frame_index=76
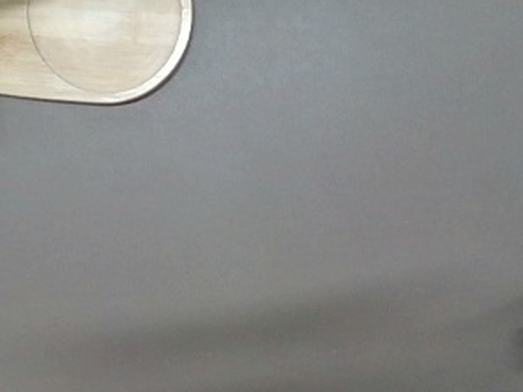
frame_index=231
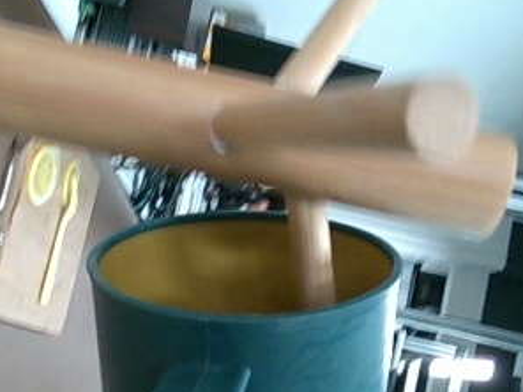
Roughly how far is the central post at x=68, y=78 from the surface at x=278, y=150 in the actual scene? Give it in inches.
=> 1.9 inches
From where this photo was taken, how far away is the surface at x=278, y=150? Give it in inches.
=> 6.0 inches
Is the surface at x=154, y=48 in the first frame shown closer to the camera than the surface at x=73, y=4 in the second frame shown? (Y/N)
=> Y
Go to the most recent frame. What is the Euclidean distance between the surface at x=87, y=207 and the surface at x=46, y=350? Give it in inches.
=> 8.5 inches
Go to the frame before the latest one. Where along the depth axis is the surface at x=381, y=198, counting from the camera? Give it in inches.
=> 22.3 inches
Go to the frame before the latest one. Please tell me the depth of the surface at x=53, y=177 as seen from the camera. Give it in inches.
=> 22.0 inches
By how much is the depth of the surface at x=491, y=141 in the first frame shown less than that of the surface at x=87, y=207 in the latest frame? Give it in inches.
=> 15.3 inches
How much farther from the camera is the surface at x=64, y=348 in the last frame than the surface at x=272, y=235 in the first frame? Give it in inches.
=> 19.8 inches
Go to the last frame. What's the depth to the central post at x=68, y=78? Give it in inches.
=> 6.0 inches
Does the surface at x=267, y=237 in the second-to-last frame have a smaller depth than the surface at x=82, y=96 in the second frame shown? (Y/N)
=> N
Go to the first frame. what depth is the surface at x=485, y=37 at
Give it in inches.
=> 22.1 inches
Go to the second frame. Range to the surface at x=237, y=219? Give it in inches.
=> 8.4 inches
